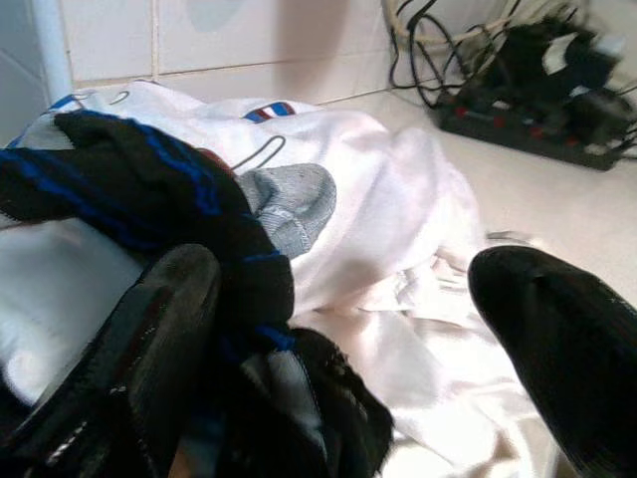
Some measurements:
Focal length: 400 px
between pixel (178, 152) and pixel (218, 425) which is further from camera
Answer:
pixel (178, 152)
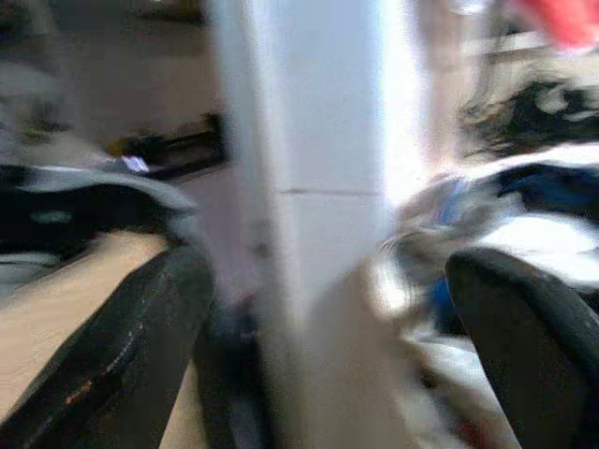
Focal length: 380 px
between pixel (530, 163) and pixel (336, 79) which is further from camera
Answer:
pixel (336, 79)
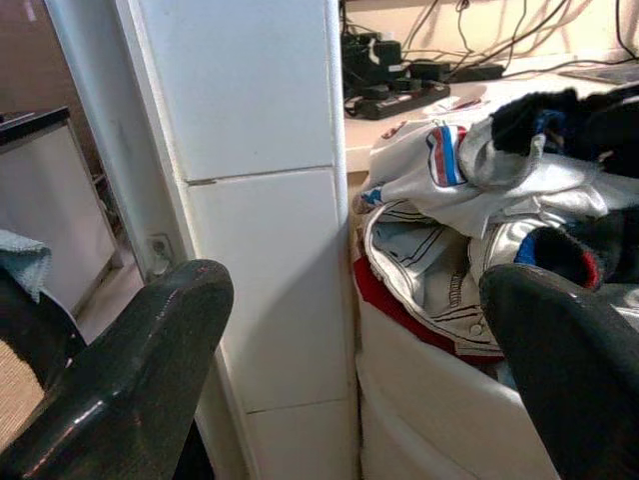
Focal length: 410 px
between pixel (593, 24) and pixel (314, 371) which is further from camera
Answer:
pixel (593, 24)
